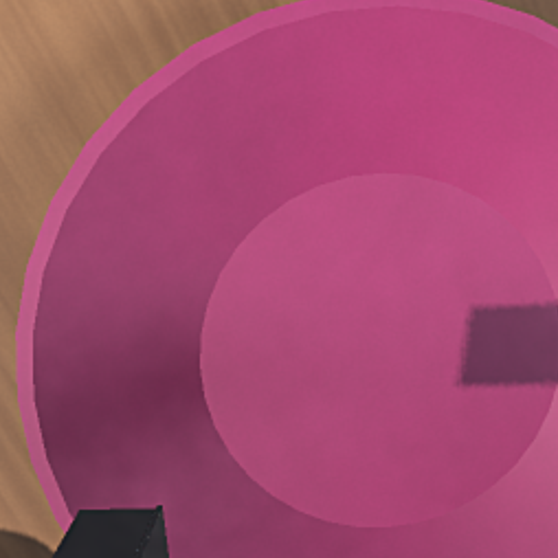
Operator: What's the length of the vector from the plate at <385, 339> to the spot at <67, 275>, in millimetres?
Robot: approx. 67 mm
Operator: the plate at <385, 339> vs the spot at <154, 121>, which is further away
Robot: the plate at <385, 339>
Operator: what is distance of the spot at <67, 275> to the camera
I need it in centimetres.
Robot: approx. 14.7 cm
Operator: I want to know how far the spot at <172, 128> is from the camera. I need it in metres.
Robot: approx. 0.144 m
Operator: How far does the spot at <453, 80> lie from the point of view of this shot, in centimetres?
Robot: approx. 14.6 cm
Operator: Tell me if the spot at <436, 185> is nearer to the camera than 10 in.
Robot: yes
